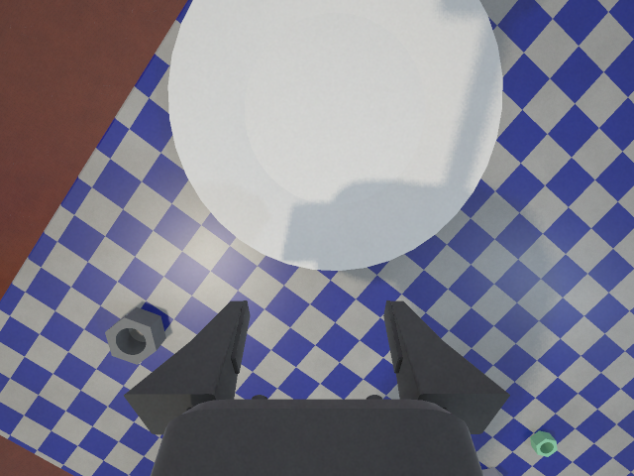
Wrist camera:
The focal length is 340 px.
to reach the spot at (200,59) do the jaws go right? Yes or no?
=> No.
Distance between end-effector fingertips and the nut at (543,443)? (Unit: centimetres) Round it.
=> 27 cm.
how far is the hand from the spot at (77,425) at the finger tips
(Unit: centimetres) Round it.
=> 26 cm.
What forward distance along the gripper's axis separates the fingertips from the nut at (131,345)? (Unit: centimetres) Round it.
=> 4 cm.
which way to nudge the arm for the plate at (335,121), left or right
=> Right.
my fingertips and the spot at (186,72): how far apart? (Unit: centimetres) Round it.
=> 16 cm.
